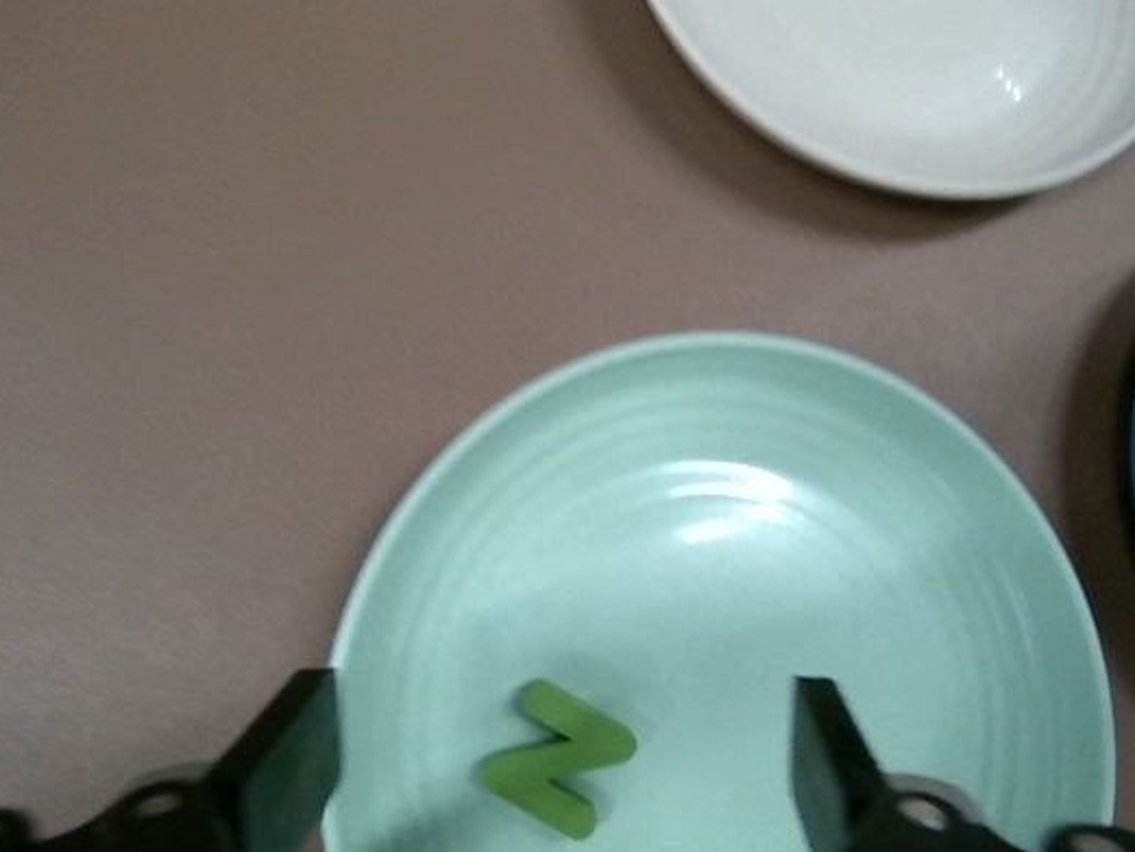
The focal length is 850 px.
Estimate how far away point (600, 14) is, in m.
0.262
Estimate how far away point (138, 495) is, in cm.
21.6
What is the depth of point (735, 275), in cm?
25.2
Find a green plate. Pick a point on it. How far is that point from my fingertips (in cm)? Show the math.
Where the fingertips would meet: at (566, 723), depth ≈ 16.4 cm
Green plate: at (702, 519), depth ≈ 23.2 cm
Ahead = object depth - fingertip depth = 23.2 - 16.4 = 6.8 cm
Right of the fingertips ≈ 3.3 cm
Down from the fingertips ≈ -3.1 cm
Distance = sqrt(ahead^2 + right^2 + down^2) = sqrt(6.8^2 + 3.3^2 + (-3.1)^2) = 8.2 cm
